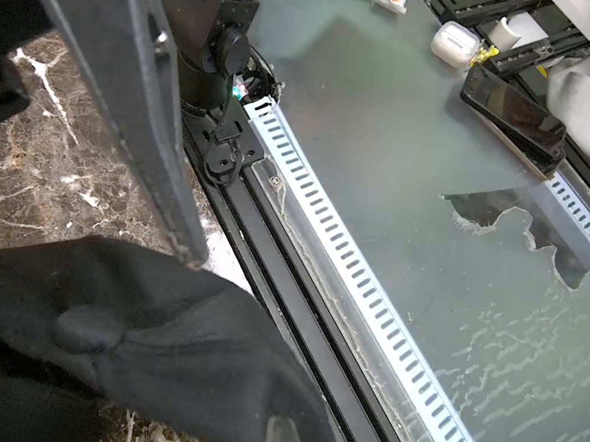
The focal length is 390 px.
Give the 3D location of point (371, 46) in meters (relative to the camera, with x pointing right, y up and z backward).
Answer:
(0.111, 0.245, -0.590)

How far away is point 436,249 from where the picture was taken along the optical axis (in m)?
0.475

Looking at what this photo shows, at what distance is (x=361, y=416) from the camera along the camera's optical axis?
367 mm

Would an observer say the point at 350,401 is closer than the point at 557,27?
Yes

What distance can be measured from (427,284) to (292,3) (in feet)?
1.369

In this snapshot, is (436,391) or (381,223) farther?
(381,223)

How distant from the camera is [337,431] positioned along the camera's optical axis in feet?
1.163

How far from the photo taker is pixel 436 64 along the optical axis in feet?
2.040

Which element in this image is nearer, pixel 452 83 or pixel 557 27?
pixel 452 83

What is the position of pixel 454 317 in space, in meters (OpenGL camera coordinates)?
(0.172, -0.099, -0.444)

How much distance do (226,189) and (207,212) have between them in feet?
0.109

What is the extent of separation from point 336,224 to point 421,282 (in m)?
0.113

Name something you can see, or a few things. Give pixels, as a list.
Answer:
- black baseball cap (159, 341)

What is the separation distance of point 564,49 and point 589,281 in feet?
1.354

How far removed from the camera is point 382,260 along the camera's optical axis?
1.455 feet

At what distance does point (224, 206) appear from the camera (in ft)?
1.327

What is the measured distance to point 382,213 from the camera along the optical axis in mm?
469

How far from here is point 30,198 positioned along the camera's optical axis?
0.341 metres
